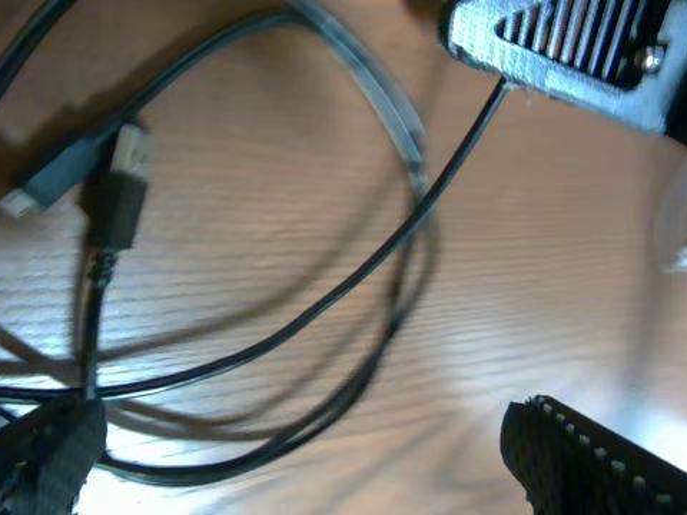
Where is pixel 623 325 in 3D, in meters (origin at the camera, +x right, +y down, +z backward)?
(0.225, 0.055, -0.392)

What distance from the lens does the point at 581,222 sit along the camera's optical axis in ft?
1.001

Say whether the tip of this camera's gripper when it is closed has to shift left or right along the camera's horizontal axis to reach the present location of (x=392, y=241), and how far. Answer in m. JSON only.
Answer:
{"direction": "right", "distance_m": 0.030}

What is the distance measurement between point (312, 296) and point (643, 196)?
0.286 metres

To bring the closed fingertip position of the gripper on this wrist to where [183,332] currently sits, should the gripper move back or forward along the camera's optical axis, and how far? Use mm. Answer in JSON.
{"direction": "forward", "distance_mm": 61}

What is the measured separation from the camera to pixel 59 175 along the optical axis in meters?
0.118

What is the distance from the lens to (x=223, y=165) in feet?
0.488

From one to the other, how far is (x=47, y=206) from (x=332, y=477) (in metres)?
0.176

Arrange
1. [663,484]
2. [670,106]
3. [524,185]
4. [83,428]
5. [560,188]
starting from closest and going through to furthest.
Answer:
[663,484]
[83,428]
[670,106]
[524,185]
[560,188]

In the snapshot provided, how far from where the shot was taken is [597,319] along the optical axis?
14.14 inches

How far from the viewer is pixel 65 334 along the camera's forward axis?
0.432 feet

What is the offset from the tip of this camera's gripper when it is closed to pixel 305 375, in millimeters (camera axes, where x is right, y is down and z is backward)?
(-8, 16, -101)

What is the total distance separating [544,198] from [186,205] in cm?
20.6

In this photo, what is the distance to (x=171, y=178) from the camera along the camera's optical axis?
13.9 cm

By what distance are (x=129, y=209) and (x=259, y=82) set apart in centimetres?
5.8

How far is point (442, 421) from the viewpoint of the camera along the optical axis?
0.270 metres

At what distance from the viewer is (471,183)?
0.228 m

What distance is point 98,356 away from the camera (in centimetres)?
13.9

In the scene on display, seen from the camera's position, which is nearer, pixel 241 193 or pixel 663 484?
pixel 663 484

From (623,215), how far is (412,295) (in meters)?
0.202

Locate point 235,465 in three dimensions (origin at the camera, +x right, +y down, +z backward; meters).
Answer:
(-0.044, 0.085, -0.185)

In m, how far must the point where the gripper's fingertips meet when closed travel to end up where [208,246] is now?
0.078

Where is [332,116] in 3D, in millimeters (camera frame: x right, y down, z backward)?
(-4, -51, -170)

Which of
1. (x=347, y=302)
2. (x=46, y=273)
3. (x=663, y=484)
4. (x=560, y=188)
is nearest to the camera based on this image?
(x=663, y=484)

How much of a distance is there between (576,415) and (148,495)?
0.491 feet

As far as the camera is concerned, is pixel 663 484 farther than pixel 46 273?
No

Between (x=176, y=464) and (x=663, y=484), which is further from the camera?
(x=176, y=464)
